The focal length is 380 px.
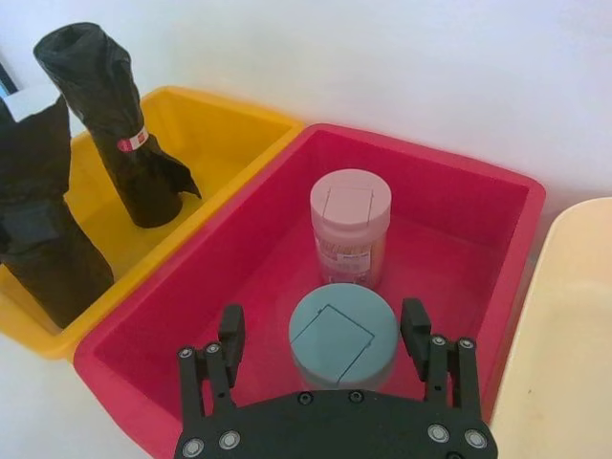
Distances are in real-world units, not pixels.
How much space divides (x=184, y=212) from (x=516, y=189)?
0.27 meters

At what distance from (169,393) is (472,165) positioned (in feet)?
0.83

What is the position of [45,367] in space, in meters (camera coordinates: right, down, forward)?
(-0.186, 0.098, 0.264)

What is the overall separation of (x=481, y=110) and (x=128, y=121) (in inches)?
9.67

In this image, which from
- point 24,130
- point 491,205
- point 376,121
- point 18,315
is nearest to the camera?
point 24,130

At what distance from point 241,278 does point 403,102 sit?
17.9 cm

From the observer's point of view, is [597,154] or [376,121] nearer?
[597,154]

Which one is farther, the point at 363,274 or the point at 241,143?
the point at 241,143

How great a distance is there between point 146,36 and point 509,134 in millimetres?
364

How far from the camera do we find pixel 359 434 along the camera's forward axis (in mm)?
97

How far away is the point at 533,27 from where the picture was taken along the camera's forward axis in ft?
0.68

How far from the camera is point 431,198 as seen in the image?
0.29 metres

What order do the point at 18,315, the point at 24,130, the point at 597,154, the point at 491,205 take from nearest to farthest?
the point at 24,130 → the point at 18,315 → the point at 597,154 → the point at 491,205

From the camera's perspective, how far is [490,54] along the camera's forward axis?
0.23 m

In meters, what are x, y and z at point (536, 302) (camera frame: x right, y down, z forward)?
(0.156, 0.050, 0.253)

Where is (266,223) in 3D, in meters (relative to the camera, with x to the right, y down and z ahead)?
(-0.031, -0.005, 0.284)

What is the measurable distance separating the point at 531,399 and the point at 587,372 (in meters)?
0.04

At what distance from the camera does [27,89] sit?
0.55 m

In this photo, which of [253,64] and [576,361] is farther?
[253,64]

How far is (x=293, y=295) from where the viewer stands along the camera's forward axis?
278mm

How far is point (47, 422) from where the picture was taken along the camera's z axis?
0.24 metres

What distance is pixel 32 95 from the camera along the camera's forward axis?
21.10 inches

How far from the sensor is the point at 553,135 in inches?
9.35
